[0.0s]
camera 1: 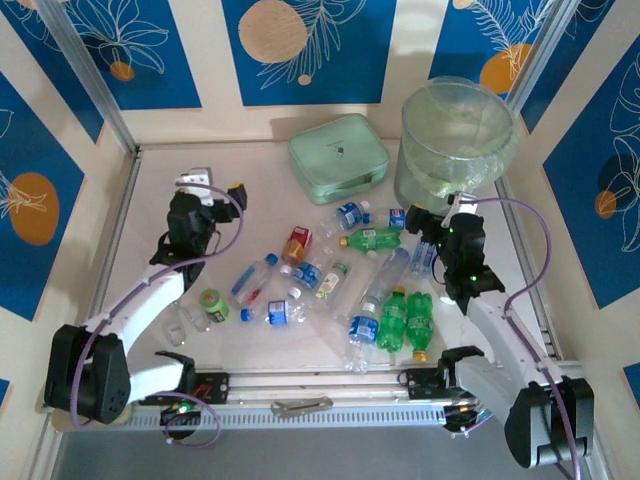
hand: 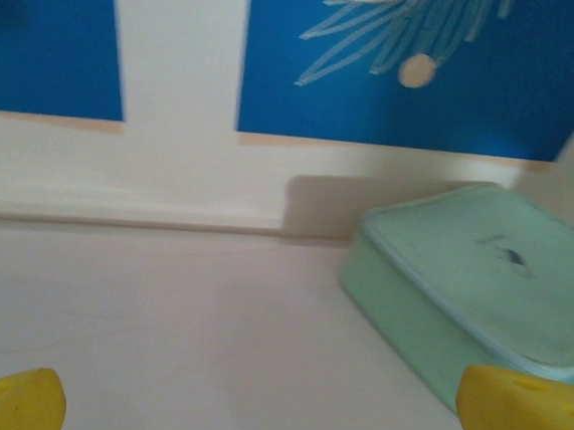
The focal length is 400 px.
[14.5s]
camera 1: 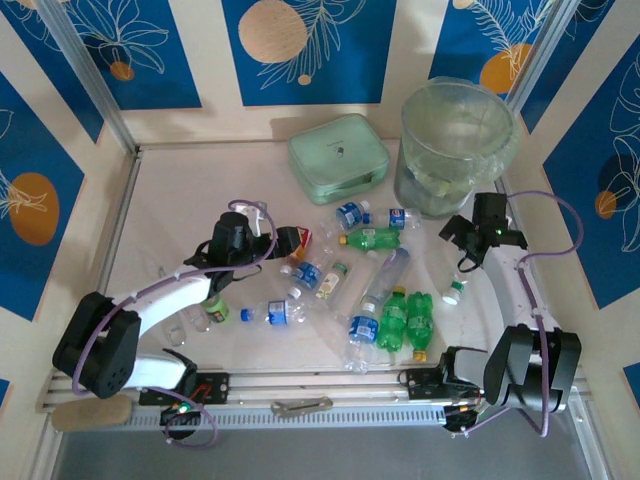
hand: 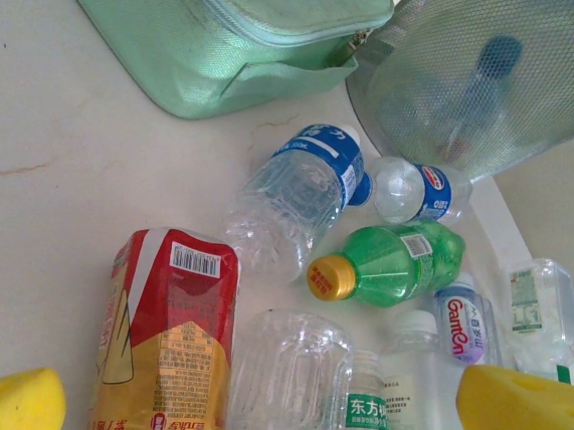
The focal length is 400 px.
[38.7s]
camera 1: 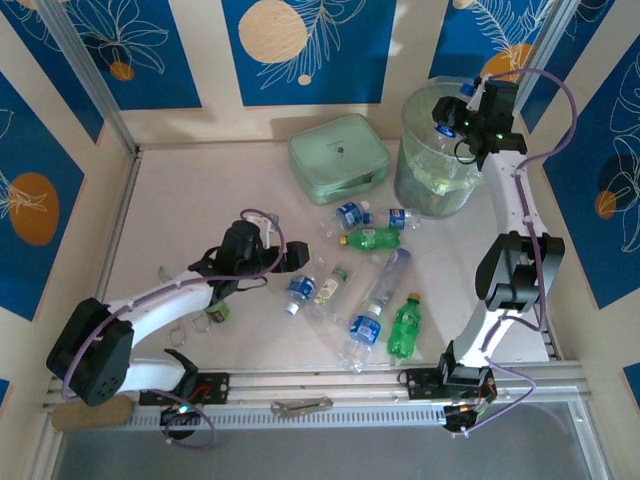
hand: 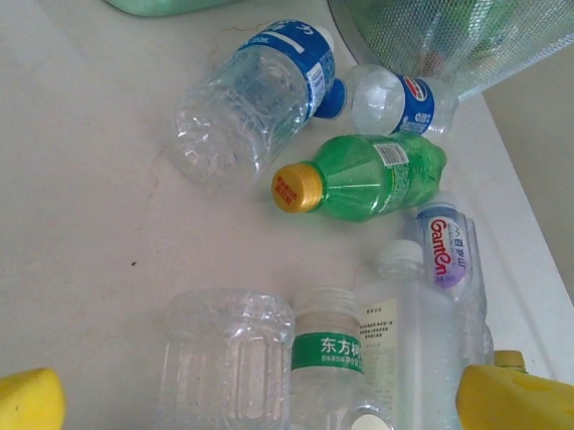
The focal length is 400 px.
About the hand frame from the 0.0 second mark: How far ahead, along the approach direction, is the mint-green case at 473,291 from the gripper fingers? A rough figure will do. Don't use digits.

twenty-three centimetres

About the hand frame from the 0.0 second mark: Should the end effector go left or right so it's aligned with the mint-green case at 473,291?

right

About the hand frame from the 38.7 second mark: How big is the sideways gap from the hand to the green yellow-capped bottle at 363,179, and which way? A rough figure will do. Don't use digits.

right seven centimetres

